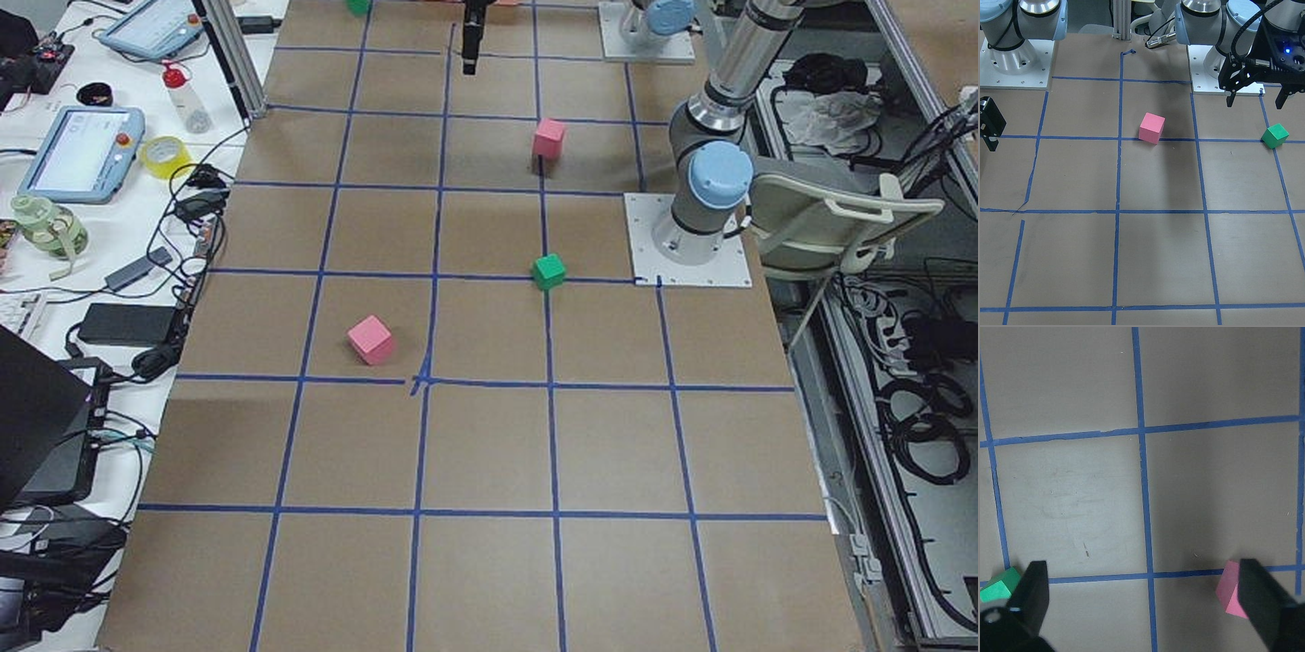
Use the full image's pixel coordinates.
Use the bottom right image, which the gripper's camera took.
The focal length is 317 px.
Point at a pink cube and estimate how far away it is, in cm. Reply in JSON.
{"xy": [1229, 588], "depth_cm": 48.3}
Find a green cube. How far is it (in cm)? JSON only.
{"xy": [1000, 586], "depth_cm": 50.1}
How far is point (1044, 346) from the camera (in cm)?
47.2
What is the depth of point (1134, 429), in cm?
48.7
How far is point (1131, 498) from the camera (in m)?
0.51
